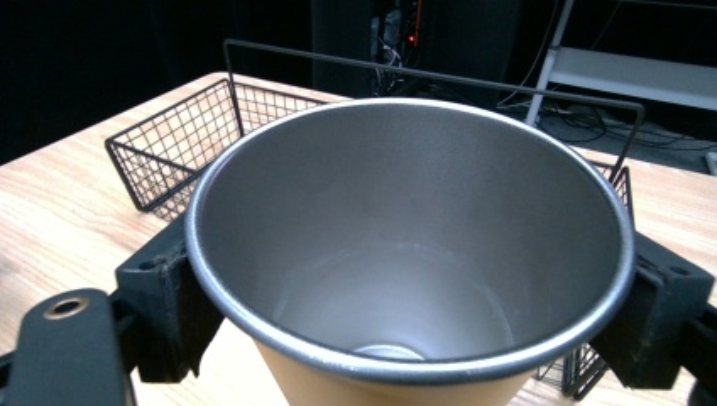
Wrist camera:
What's the depth of the spot at [90, 279] in this frame? I need it in mm.

approximately 282 millimetres

What's the camera's distance to the spot at [38, 170]? I need it in mm.

approximately 399 millimetres

How far is the spot at [38, 170] to the spot at [100, 93]? I need it in mm.

approximately 709 millimetres

Work out how far the spot at [154, 168] is from the spot at [472, 88]. I need it in mm.

approximately 1561 millimetres

